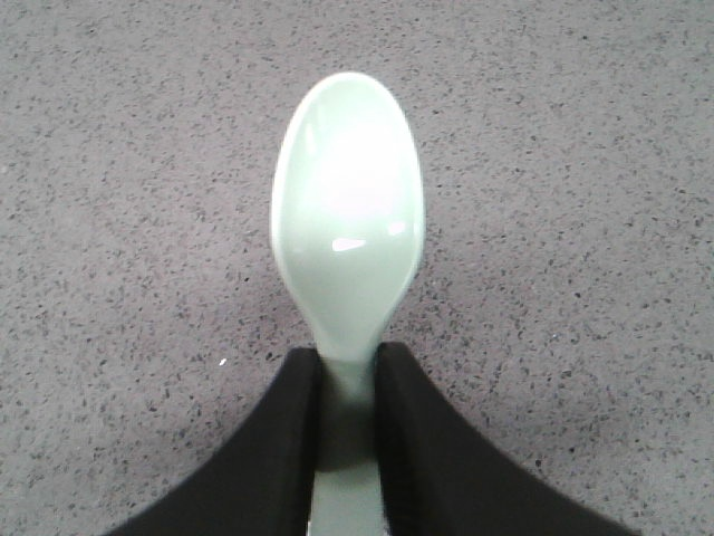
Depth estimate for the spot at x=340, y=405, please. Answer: 11.1 centimeters
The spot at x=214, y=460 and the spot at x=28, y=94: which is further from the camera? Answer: the spot at x=28, y=94
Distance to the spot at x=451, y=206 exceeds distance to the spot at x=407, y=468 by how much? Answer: 20.0 centimeters
